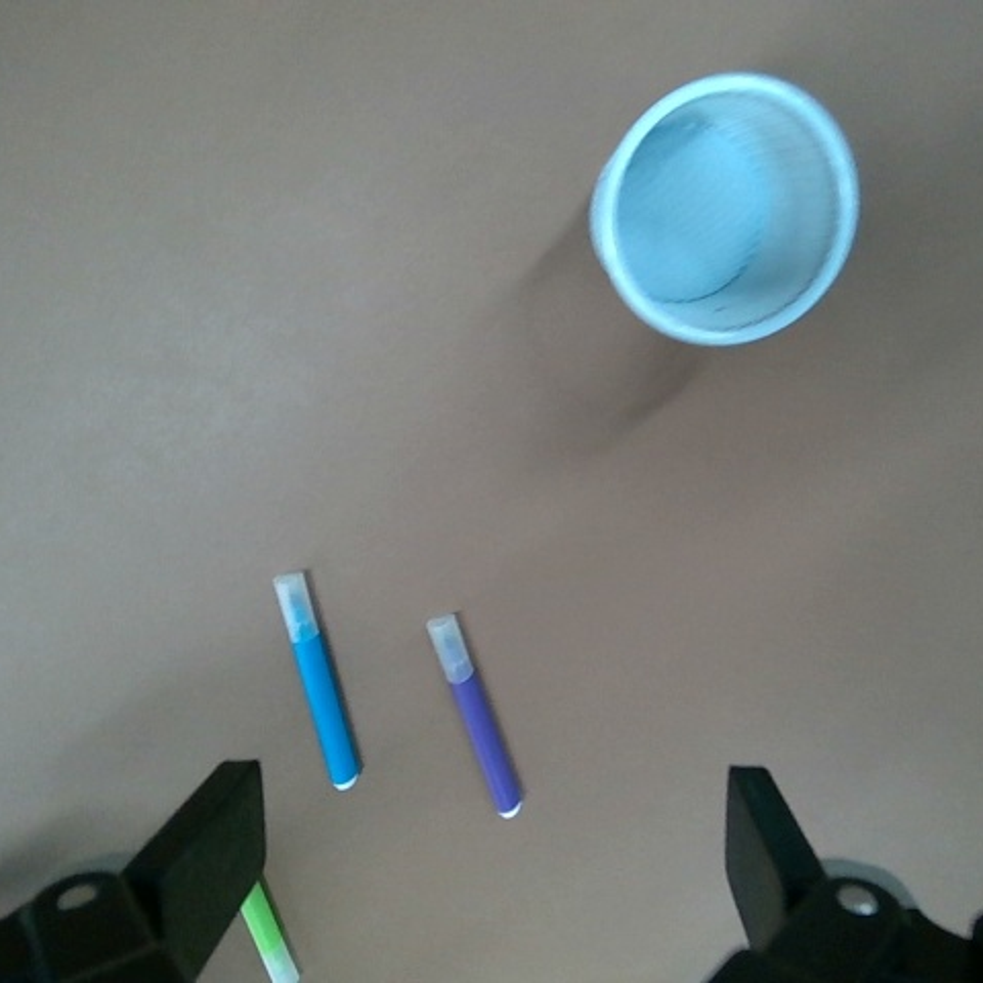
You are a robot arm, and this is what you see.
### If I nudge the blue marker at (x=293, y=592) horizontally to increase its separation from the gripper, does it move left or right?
Left.

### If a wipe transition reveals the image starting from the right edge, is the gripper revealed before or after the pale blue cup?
After.

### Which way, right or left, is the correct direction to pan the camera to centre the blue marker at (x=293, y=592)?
Left.

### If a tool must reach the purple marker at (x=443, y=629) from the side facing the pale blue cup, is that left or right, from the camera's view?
Right.

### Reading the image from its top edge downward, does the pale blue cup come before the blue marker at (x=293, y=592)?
Yes.

